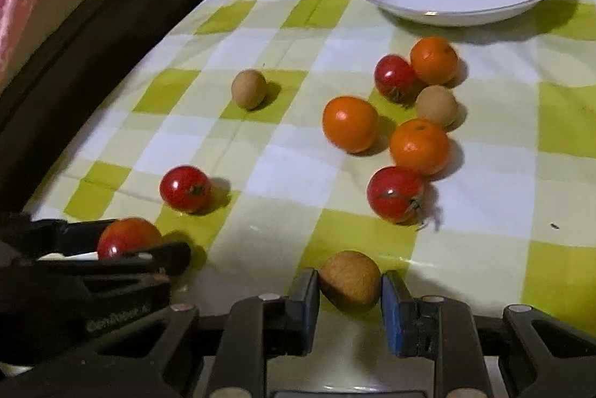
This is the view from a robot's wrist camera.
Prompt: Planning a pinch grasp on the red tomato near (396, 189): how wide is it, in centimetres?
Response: Roughly 2.9 centimetres.

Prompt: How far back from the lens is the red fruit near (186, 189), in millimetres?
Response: Maybe 230 millimetres.

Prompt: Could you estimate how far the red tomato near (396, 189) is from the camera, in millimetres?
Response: 197 millimetres or so.

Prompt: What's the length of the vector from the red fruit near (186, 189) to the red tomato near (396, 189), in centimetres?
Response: My estimate is 12.5 centimetres.

